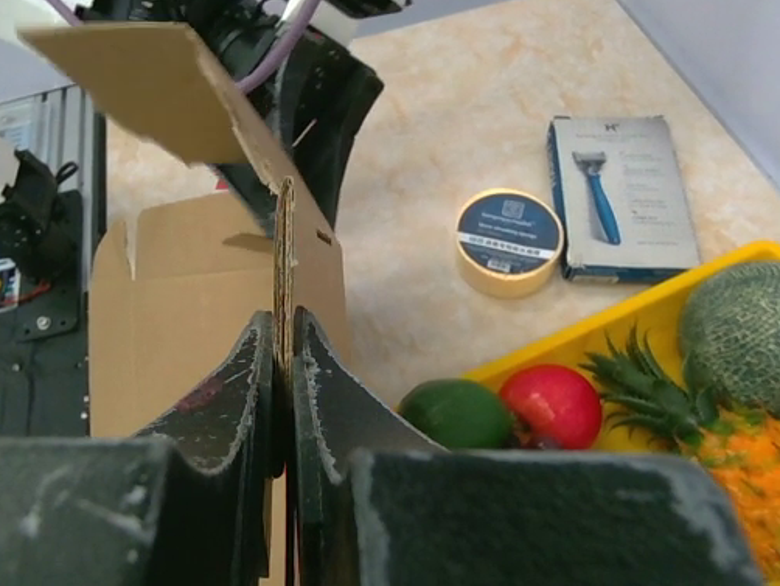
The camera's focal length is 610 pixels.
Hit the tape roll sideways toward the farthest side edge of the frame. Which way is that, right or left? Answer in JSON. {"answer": "left"}
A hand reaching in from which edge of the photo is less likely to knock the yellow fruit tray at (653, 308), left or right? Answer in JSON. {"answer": "left"}
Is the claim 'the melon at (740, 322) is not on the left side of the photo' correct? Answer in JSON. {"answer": "yes"}
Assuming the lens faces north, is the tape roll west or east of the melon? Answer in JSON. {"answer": "west"}
